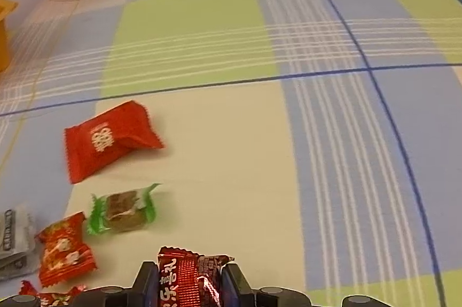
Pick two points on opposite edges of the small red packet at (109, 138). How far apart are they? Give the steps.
Actual size ≈ 6.3 cm
Edges: (67, 156), (149, 122)
Size in pixels = √((149 - 67)² + (156 - 122)²) = 89 px
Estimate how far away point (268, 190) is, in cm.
23.2
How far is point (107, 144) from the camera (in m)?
0.255
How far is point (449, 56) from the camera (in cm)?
27.8
